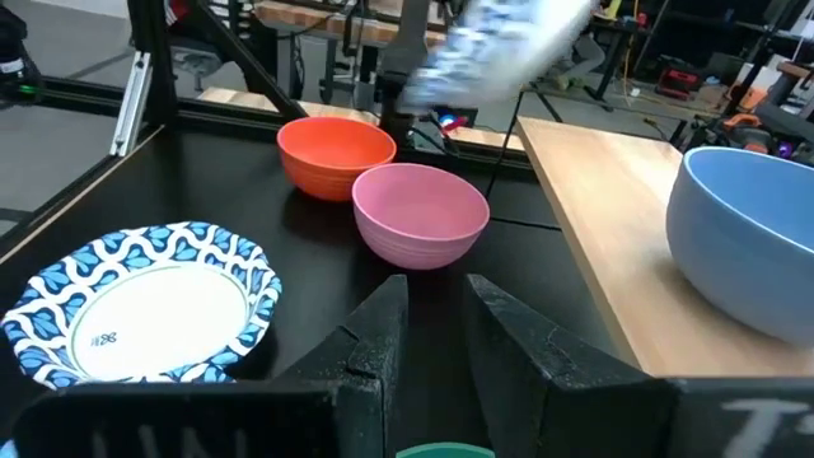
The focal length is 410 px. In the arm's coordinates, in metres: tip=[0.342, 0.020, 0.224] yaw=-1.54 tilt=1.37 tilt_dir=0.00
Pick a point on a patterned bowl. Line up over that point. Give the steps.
Patterned bowl: at (148, 309)
Spot straight below the gripper: below the picture
Error right in the picture ≈ -0.204 m
Error up in the picture ≈ 0.176 m
Picture right, in the arm's axes = (cos(yaw), sin(yaw)) = (cos(-1.54), sin(-1.54)) = (0.031, -1.000)
Picture up, in the arm's axes = (-sin(yaw), cos(yaw)) = (1.000, 0.031)
Move = error right × picture right + error up × picture up = -0.204 × (0.031, -1.000) + 0.176 × (1.000, 0.031) = (0.170, 0.209) m
New position = tip + move = (0.342, 0.020) + (0.170, 0.209) = (0.512, 0.229) m
Distance to move = √(0.170² + 0.209²) = 0.269 m
Already lined up (within 0.02 m)? 0.269 ≥ 0.02, so no
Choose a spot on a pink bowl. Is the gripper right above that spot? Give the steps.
Pink bowl: at (420, 209)
Spot straight below the gripper: below the picture
Error right in the picture ≈ 0.032 m
Error up in the picture ≈ 0.367 m
Picture right, in the arm's axes = (cos(yaw), sin(yaw)) = (cos(-1.54), sin(-1.54)) = (0.031, -1.000)
Picture up, in the arm's axes = (-sin(yaw), cos(yaw)) = (1.000, 0.031)
Move = error right × picture right + error up × picture up = 0.032 × (0.031, -1.000) + 0.367 × (1.000, 0.031) = (0.368, -0.021) m
New position = tip + move = (0.342, 0.020) + (0.368, -0.021) = (0.710, -0.001) m
Distance to move = √(0.368² + (-0.021)²) = 0.369 m
Lined up (within 0.02 m)? 0.369 ≥ 0.02, so no
